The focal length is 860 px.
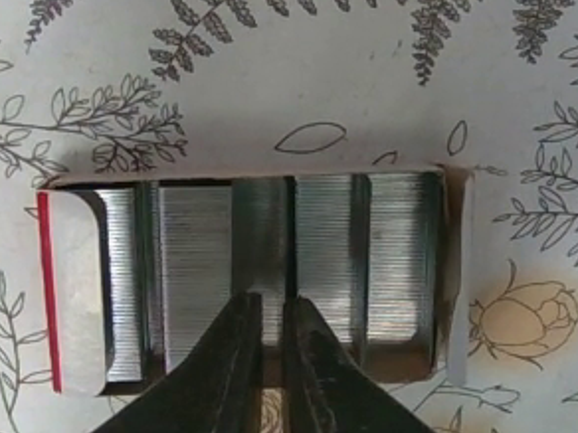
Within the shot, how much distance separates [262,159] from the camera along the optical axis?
0.497 feet

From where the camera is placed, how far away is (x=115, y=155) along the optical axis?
0.150 metres

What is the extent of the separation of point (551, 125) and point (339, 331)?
0.173 feet

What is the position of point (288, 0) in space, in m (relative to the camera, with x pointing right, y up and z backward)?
(0.000, 0.036, -0.143)

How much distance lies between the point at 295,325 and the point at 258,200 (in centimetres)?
2.4

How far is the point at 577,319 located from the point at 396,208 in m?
0.046

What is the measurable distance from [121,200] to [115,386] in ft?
0.113

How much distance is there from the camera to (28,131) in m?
0.147

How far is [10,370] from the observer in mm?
161

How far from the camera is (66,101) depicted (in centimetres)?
14.6

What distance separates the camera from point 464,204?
151 millimetres

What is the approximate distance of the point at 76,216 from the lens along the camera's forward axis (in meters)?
0.141

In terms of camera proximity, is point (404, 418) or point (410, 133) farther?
point (410, 133)

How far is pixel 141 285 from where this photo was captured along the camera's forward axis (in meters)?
0.147

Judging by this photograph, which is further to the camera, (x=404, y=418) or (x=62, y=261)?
(x=62, y=261)

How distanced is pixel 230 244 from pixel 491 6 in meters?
0.060

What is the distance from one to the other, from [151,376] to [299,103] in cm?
5.5

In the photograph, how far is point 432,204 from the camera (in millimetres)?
150

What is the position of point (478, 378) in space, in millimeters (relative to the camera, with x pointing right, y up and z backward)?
(37, -32, -169)

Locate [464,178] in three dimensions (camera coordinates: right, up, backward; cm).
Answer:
(3.1, 0.7, -15.1)
